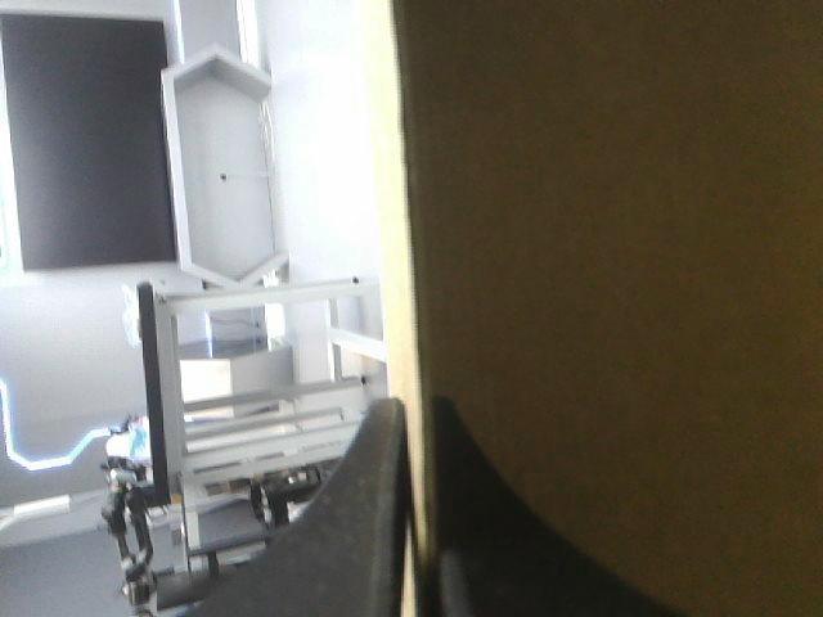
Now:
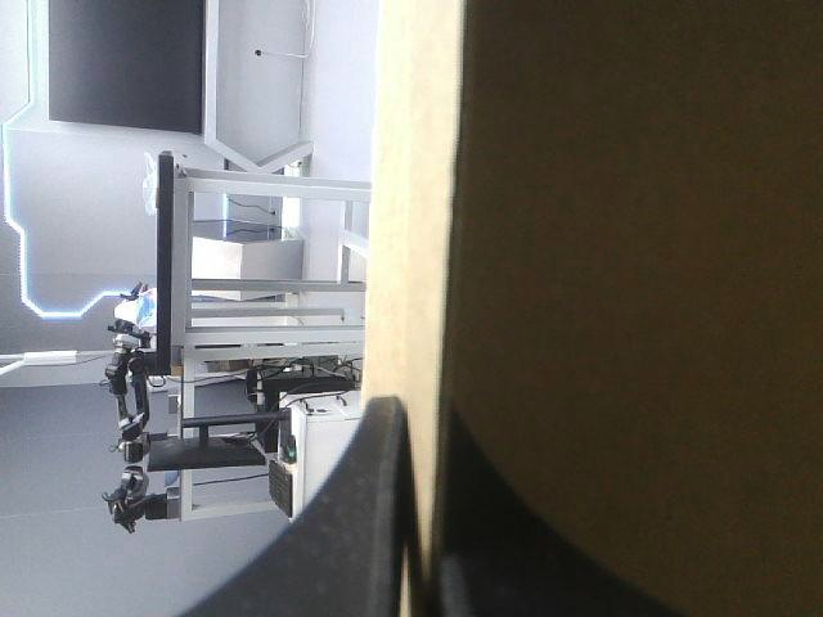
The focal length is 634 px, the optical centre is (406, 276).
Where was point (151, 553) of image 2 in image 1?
out of view
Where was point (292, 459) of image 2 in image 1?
hidden
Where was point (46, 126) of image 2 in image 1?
[22, 279]
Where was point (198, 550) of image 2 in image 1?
out of view
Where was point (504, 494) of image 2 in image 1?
on the gripper
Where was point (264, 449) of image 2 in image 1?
hidden
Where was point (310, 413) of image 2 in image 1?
hidden
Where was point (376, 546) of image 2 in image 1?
on the gripper
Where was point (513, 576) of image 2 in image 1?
on the gripper
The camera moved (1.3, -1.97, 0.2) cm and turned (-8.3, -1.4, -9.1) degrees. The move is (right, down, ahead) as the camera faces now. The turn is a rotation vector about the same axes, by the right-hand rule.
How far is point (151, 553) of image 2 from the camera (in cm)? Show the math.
In image 1: out of view, so can't triangulate
Estimated depth ≈ 337.9 cm
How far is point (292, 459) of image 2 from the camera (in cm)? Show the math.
In image 1: hidden, so can't triangulate
Estimated depth ≈ 277.9 cm
